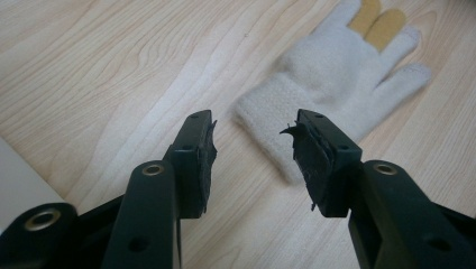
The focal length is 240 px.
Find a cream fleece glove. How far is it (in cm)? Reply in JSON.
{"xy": [332, 81], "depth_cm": 17.6}
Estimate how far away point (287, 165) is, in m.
0.162
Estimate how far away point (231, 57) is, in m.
0.206
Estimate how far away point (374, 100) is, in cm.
19.3
